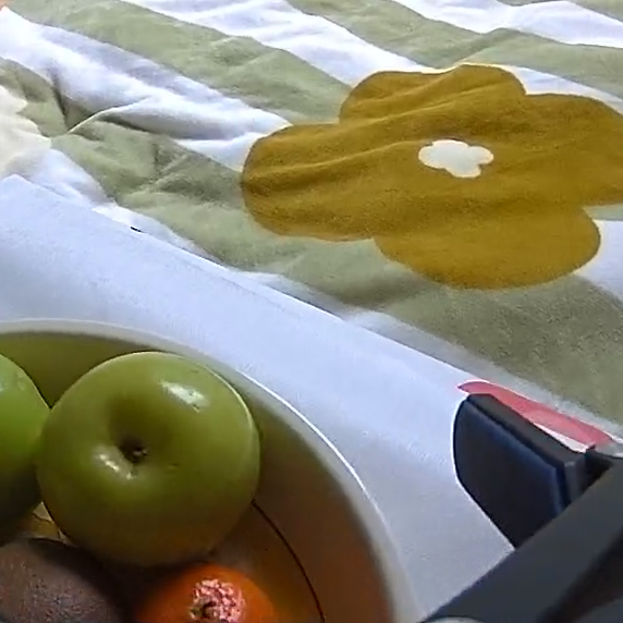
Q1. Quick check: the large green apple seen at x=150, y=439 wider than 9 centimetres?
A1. No.

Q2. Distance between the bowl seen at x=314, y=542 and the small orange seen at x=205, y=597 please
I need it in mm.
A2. Estimated: 32 millimetres.

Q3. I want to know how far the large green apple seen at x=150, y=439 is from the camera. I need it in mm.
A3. Depth: 173 millimetres.

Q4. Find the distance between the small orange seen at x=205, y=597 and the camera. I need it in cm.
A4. Looks like 16.7 centimetres.

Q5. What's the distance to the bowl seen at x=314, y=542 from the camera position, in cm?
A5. The bowl seen at x=314, y=542 sits about 18.5 centimetres away.

